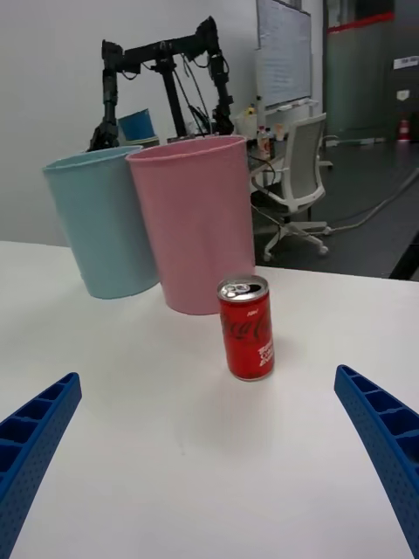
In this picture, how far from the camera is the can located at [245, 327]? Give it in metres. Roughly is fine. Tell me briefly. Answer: Roughly 0.3 m.
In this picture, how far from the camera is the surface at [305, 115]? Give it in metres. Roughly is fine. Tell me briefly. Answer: Roughly 4.4 m.
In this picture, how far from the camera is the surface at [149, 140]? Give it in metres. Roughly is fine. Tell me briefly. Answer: Roughly 2.0 m.
